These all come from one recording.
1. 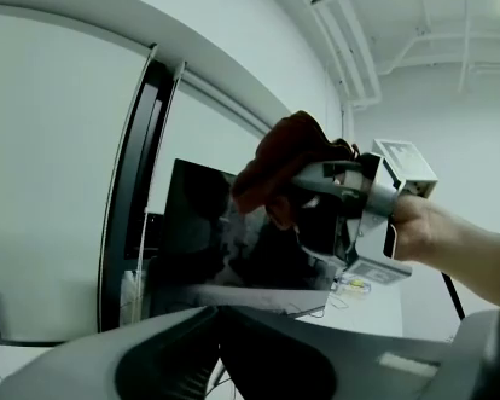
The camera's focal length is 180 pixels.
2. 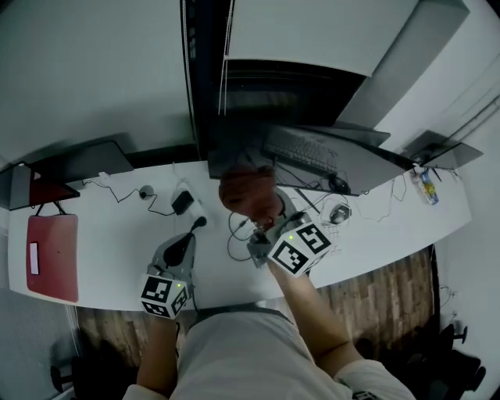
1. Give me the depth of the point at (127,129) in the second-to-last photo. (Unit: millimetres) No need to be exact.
575
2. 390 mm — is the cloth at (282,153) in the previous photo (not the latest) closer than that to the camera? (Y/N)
Y.
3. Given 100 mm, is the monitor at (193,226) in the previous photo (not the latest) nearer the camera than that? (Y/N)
N.
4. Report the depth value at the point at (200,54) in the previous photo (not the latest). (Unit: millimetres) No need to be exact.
636
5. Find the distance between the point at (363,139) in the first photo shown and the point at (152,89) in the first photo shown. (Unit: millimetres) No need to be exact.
2346
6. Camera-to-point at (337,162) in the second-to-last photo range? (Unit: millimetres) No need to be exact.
198
